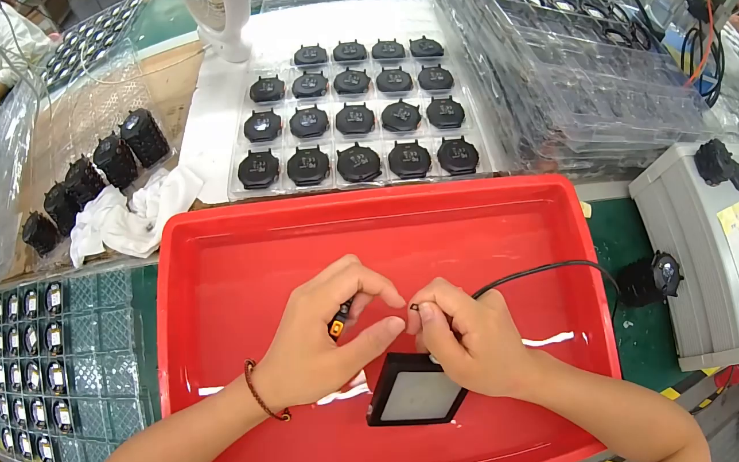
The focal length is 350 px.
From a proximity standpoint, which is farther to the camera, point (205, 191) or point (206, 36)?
point (206, 36)

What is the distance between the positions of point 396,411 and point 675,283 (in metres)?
0.339

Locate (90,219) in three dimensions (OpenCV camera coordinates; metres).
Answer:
(-0.376, -0.020, 0.366)

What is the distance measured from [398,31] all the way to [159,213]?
0.439m

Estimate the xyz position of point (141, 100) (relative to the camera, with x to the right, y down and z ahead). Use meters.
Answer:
(-0.392, -0.228, 0.484)

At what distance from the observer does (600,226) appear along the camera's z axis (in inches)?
15.87

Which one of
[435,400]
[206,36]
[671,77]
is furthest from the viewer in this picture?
[206,36]

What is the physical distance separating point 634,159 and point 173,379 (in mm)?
566

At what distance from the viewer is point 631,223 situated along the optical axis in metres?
0.397

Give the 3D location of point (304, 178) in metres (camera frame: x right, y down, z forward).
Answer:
(-0.072, -0.059, 0.387)

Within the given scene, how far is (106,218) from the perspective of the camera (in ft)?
1.180

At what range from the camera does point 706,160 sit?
261mm

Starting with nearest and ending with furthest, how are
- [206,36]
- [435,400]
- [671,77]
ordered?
1. [435,400]
2. [671,77]
3. [206,36]

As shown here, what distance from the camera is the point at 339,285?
232mm

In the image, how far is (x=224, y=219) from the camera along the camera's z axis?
338mm

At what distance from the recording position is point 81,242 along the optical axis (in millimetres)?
348

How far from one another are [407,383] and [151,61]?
674 millimetres

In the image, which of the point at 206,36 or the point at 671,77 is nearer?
the point at 671,77

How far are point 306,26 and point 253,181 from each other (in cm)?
30.7

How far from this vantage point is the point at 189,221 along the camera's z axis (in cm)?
33.2

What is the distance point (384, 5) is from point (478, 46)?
22.1cm

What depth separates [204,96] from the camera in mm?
456
